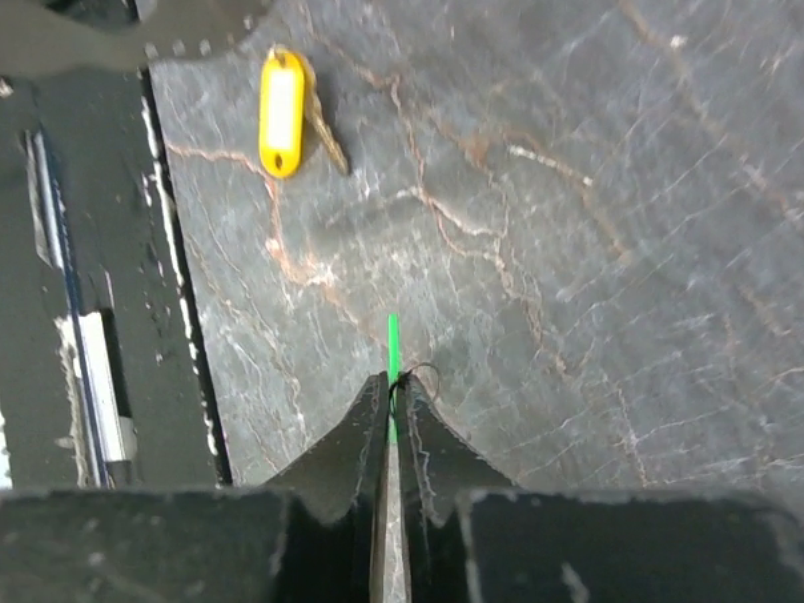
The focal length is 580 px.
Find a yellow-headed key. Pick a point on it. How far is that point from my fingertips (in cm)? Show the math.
Where the fingertips would meet: pixel (393, 386), depth ≈ 15.0 cm
Yellow-headed key: pixel (282, 72), depth ≈ 22.5 cm
Forward = object depth - fingertip depth = 22.5 - 15.0 = 7.5 cm
Right of the fingertips ≈ -4.4 cm
Down from the fingertips ≈ -11.4 cm
Straight-line distance = sqrt(forward^2 + right^2 + down^2) = sqrt(7.5^2 + (-4.4)^2 + (-11.4)^2) = 14.3 cm
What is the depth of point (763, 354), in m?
0.18
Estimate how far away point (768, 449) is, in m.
0.18
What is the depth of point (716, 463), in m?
0.19
